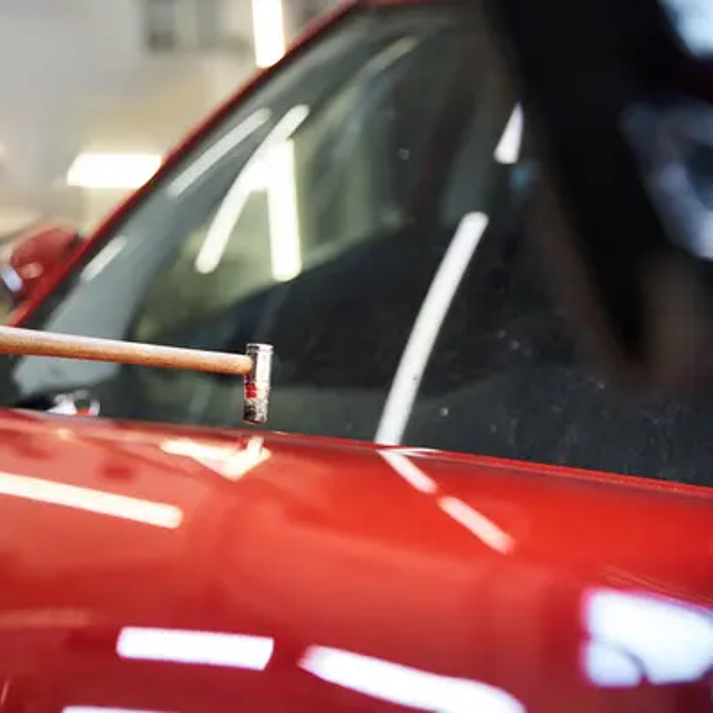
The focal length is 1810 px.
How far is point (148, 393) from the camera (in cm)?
133.2
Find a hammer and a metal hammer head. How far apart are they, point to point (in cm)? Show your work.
Hammer: pixel (93, 352), depth: about 114.9 cm
Metal hammer head: pixel (257, 384), depth: about 124.7 cm
Difference across the image: about 11.1 cm
Depth difference = 124.7 - 114.9 = 9.8 cm
Distance = sqrt(difference across the image^2 + depth difference^2) = sqrt(11.1^2 + 9.8^2) = 14.8 cm
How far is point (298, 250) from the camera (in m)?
1.44
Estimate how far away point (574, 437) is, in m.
1.19
